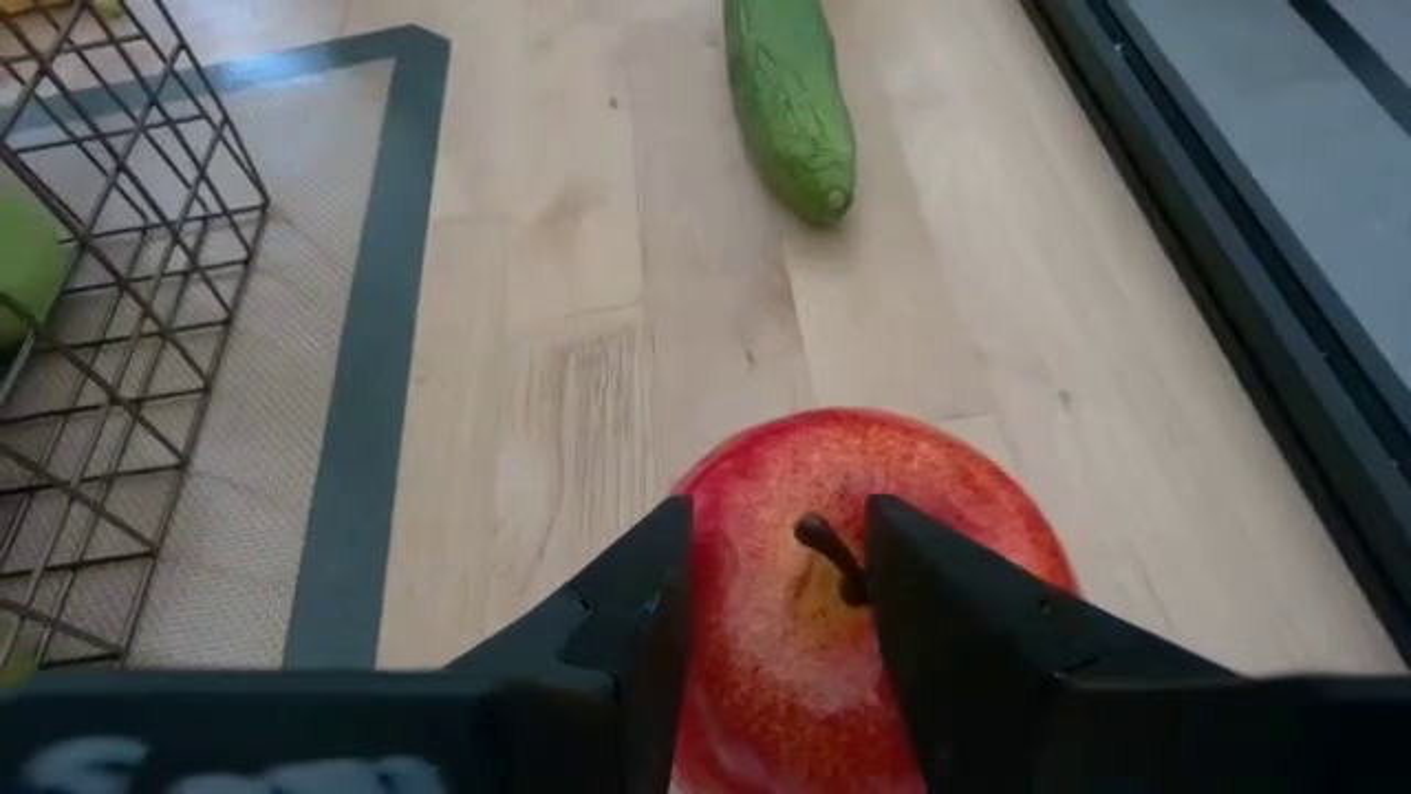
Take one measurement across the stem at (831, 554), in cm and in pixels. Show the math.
Actual span ~ 1.6 cm
Edges: (802, 516), (869, 603)
Span in the image = sqrt((869 - 802)**2 + (603 - 516)**2) = 110 px
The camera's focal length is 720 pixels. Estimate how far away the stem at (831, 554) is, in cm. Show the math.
Depth = focal length * actual span / span in the image = 720 * 1.6 / 110 = 10.5 cm
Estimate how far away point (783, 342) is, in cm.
21.6
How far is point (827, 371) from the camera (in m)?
0.208
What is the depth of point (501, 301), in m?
0.240
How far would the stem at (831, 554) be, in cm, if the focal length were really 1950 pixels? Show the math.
Depth = focal length * actual span / span in the image = 1950 * 1.6 / 110 = 28.4 cm
